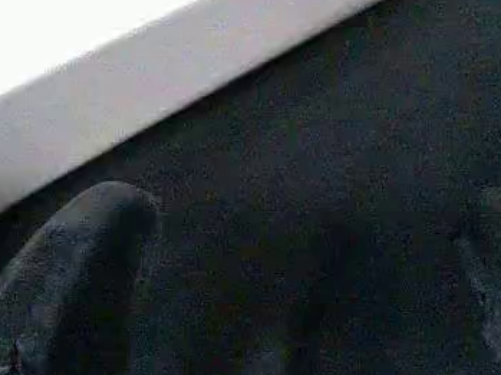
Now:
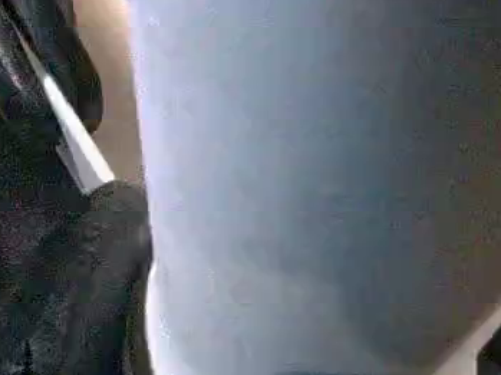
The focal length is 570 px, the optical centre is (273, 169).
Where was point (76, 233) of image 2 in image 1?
on the gripper
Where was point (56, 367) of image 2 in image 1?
on the gripper
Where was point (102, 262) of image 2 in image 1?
on the gripper
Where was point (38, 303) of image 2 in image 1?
on the gripper
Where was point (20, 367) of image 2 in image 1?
on the gripper
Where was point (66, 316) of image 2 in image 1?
on the gripper
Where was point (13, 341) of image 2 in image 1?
on the gripper
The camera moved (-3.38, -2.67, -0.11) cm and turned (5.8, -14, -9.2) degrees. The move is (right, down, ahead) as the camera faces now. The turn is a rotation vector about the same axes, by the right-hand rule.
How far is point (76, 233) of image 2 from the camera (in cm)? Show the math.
Same point in image 1: it moves with the camera, so can't triangulate
Estimated depth ≈ 8.8 cm
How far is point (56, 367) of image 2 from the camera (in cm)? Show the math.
Same point in image 1: it moves with the camera, so can't triangulate
Estimated depth ≈ 7.0 cm
